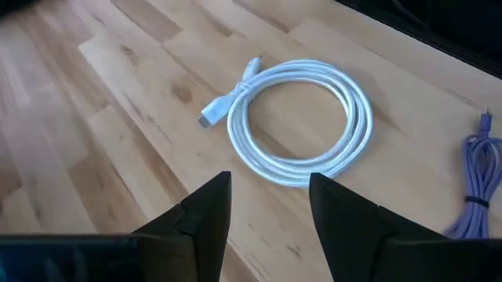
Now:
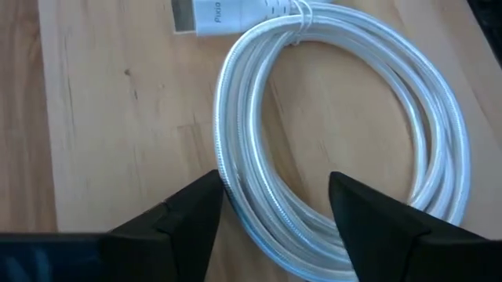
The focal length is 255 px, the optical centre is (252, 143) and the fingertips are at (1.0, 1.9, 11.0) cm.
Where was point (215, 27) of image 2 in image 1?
[217, 118]
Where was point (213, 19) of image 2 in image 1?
[215, 116]
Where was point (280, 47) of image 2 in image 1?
[246, 106]
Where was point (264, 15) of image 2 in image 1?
[232, 100]
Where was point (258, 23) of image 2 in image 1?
[231, 105]
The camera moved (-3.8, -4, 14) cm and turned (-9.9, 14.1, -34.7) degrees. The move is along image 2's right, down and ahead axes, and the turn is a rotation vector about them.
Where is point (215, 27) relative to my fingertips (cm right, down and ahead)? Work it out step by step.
In image 1: (217, 118)
Lens distortion: too large to triangulate
Depth ≈ 12.1 cm
Right of the camera = (x - centre x) * depth / focal length = (215 - 252) * 12.1 / 255 = -1.8 cm
Down from the camera = (y - centre y) * depth / focal length = (27 - 143) * 12.1 / 255 = -5.5 cm
From the fingertips = (right, down, depth) - fingertips = (-1.8, -5.5, 12.1) - (1.0, 1.9, 11.0) = (-2.8, -7.4, 1.1) cm
Between the fingers? no
